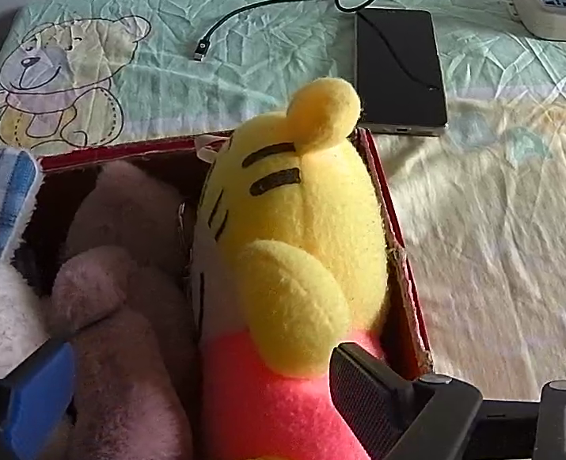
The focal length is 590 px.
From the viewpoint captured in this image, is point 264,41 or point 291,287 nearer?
point 291,287

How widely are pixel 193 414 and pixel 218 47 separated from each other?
39.9cm

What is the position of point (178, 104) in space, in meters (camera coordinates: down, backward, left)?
(-0.103, -0.476, 0.085)

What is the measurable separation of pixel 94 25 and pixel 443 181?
0.383 meters

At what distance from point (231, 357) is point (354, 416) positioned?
0.266 ft

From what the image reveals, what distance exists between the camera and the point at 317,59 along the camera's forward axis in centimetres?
50.3

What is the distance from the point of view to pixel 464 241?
38.0 centimetres

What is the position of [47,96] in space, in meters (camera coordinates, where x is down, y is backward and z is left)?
(-0.120, -0.493, 0.210)

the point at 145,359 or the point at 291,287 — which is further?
the point at 145,359

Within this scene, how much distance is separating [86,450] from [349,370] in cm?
9.6

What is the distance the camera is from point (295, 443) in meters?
0.168

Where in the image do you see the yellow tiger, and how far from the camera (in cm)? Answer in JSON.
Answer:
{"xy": [297, 260], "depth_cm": 17.2}

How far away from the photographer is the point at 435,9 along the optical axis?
546 mm

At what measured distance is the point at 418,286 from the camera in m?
0.361

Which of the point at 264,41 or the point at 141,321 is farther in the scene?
the point at 264,41

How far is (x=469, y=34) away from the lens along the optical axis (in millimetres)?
519

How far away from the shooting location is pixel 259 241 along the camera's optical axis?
177mm

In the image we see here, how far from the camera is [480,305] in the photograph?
0.351 metres
